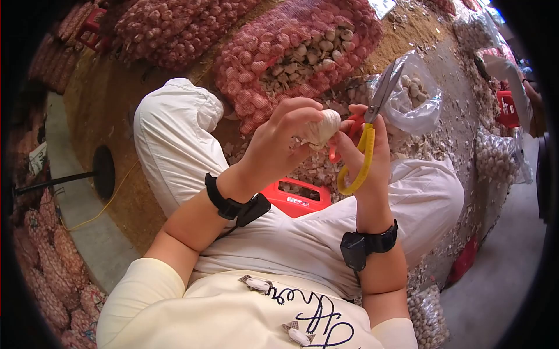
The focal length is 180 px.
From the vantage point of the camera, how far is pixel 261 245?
0.998 feet

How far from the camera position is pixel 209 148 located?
38.4cm

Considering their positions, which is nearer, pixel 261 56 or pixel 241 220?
pixel 241 220

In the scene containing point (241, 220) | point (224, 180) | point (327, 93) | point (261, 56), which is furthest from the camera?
point (327, 93)

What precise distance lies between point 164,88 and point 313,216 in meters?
0.498

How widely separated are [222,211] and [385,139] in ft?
0.844

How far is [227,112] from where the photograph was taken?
26.54 inches

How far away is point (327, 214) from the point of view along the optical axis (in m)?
0.367

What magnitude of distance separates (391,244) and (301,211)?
0.801ft

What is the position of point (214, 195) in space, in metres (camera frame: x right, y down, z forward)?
(-0.099, 0.026, 0.264)

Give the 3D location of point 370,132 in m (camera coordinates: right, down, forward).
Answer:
(0.108, -0.054, 0.187)

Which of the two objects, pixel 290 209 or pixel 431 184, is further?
pixel 290 209

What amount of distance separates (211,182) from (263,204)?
9.5 cm

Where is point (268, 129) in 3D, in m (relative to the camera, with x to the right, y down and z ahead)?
(-0.012, -0.059, 0.212)

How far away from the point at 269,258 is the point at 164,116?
1.155 ft

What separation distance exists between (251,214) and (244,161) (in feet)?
0.345

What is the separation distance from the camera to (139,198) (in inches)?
33.26

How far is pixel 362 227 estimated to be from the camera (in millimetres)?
243

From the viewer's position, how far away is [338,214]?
0.359m

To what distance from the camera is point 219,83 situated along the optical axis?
1.881ft

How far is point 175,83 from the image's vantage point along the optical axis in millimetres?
407

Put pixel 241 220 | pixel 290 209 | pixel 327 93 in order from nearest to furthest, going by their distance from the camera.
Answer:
pixel 241 220 → pixel 290 209 → pixel 327 93
